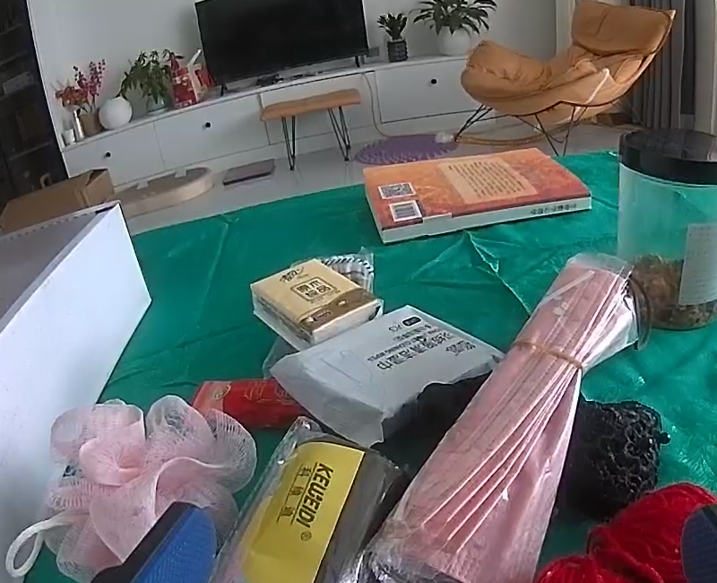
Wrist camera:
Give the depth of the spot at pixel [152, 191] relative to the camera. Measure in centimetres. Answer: 265.4 centimetres
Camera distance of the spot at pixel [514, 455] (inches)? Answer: 7.5 inches
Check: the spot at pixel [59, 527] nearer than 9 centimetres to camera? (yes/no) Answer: no
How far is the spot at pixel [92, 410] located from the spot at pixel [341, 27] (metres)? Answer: 2.835 metres
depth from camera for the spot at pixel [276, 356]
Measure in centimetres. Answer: 35.0 centimetres
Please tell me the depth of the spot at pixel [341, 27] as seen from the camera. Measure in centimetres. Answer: 267.2 centimetres
